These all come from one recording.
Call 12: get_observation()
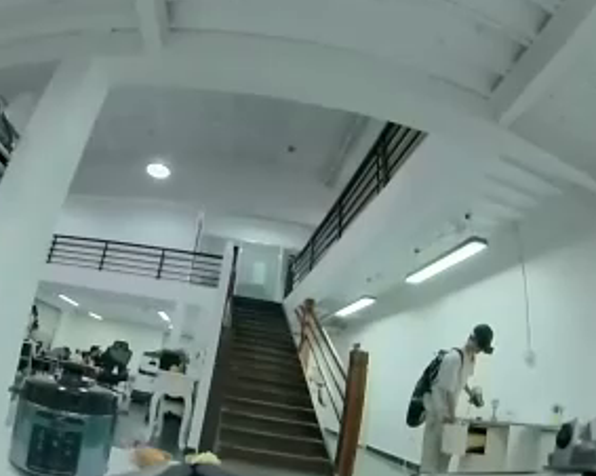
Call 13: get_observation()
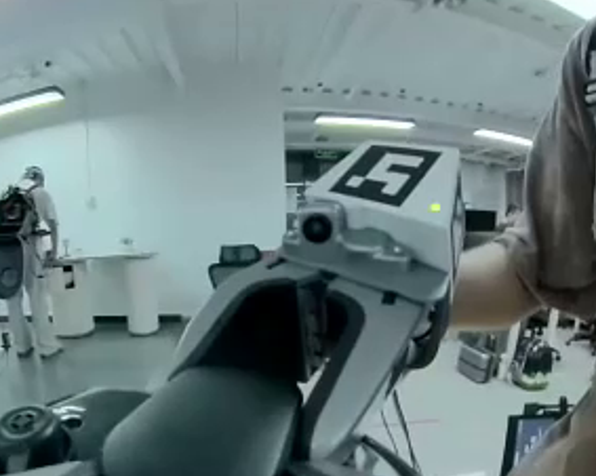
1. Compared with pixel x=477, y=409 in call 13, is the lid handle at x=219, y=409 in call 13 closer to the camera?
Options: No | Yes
Yes
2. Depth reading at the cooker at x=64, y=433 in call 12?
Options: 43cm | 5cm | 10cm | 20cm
43cm
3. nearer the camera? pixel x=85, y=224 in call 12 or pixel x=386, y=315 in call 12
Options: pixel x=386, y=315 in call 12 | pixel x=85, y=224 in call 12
pixel x=386, y=315 in call 12
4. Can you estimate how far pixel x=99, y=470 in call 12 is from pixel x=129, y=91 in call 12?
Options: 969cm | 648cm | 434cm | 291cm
648cm
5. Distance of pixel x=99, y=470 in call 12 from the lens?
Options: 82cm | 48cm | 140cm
48cm
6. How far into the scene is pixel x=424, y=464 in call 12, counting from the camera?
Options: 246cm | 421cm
246cm
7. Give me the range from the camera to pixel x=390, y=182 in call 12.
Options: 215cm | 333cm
333cm
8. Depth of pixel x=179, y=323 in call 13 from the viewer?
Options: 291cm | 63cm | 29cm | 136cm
291cm
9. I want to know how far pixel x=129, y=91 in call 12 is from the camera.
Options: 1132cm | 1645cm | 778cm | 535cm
535cm
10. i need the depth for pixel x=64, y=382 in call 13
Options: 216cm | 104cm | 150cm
150cm
